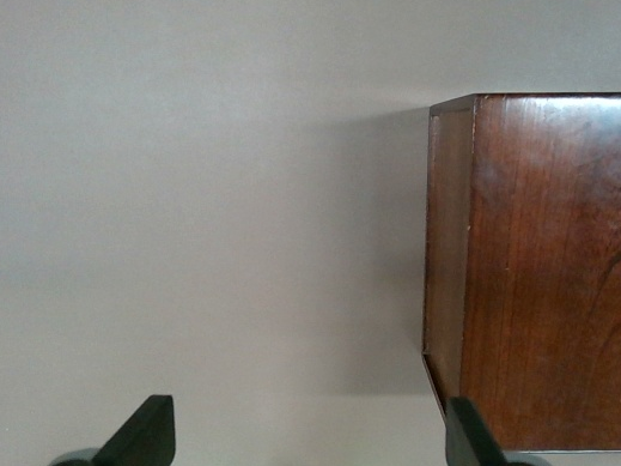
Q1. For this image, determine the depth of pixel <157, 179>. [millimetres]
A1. That's 630 millimetres.

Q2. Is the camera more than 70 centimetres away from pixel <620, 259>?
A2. Nope.

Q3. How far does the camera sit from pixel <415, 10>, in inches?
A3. Roughly 22.2 inches from the viewpoint.

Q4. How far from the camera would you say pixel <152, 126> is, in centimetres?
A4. Approximately 61.7 centimetres.

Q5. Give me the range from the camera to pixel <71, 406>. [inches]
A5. Maybe 28.0 inches.

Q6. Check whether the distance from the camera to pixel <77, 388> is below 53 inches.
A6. Yep.

